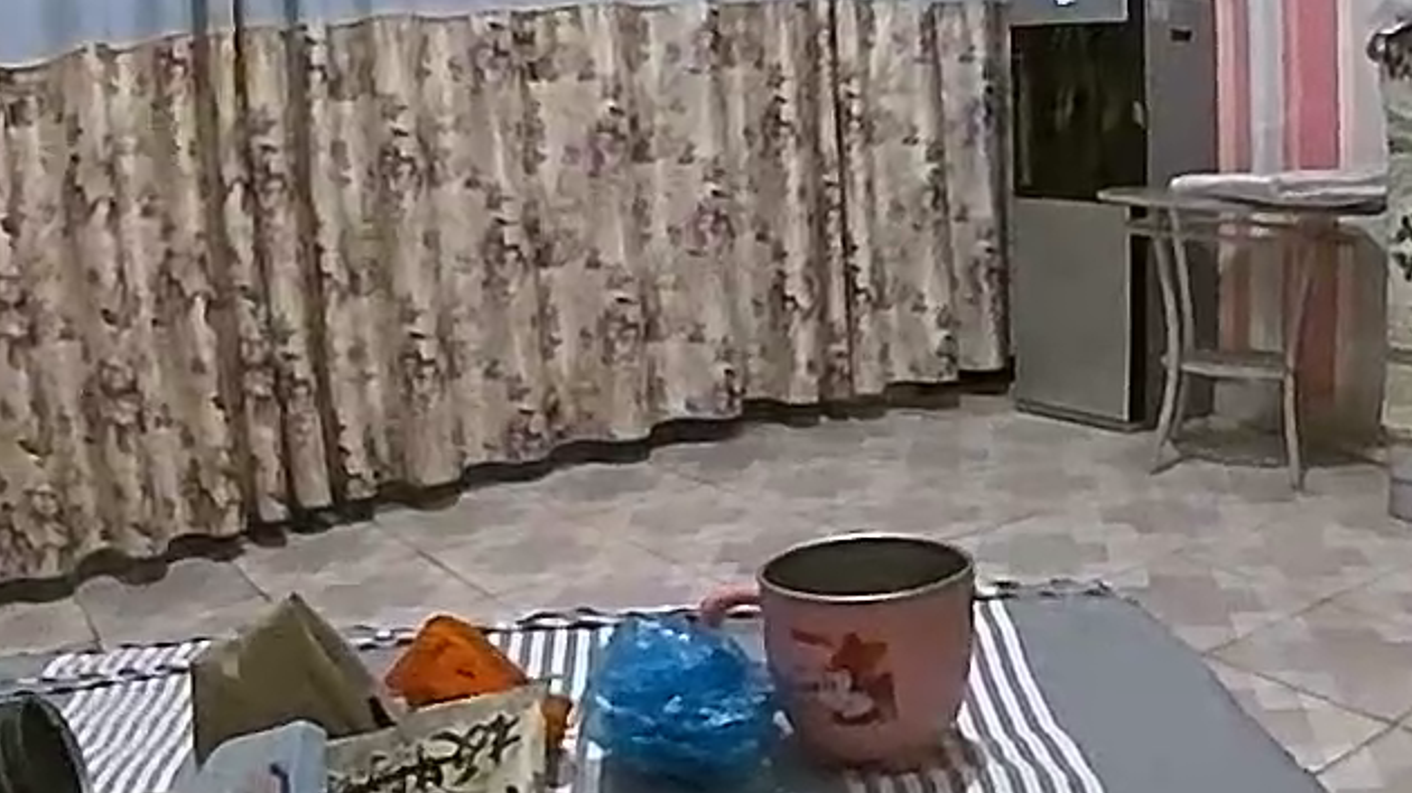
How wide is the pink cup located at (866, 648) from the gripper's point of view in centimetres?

7.3 cm

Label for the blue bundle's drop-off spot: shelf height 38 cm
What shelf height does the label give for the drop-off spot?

38 cm

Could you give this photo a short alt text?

Household items on a striped cloth

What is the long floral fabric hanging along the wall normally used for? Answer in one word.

Privacy

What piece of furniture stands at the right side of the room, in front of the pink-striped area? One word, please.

Table

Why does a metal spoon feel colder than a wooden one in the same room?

Metal conducts heat away from your hand faster than wood does.

